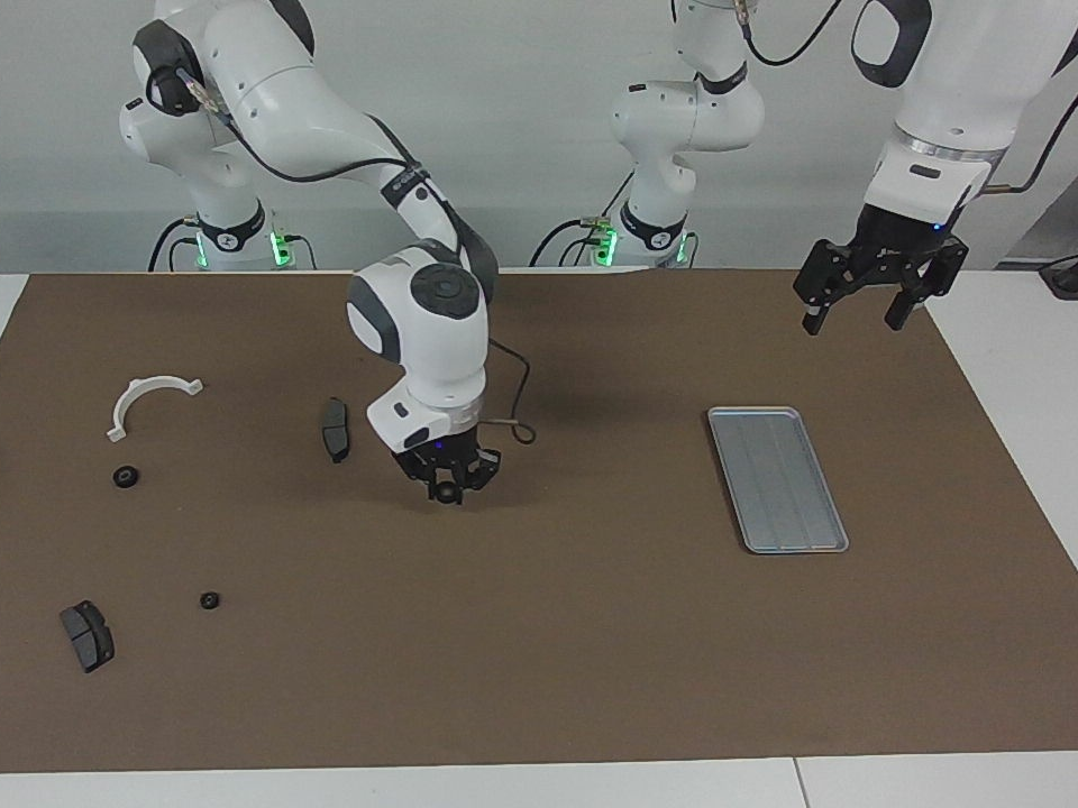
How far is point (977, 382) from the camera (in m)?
1.125
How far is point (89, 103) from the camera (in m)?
1.612
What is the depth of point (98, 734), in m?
0.791
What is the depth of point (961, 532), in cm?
96.6
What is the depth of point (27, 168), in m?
1.744
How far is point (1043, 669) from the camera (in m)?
0.861
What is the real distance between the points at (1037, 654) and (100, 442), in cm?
129.7
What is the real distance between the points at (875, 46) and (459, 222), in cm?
41.2
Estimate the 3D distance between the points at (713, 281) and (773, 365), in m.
0.197
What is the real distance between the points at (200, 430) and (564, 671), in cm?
62.6
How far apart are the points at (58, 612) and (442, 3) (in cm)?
135.5
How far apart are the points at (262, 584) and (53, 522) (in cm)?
31.2
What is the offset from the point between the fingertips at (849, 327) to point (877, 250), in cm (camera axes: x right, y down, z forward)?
-2.1, -6.2, -8.2
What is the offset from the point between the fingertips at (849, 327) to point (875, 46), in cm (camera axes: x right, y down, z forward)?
-5.7, -22.5, -13.6
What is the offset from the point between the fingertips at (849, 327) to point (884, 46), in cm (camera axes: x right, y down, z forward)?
-5.5, -22.0, -14.6
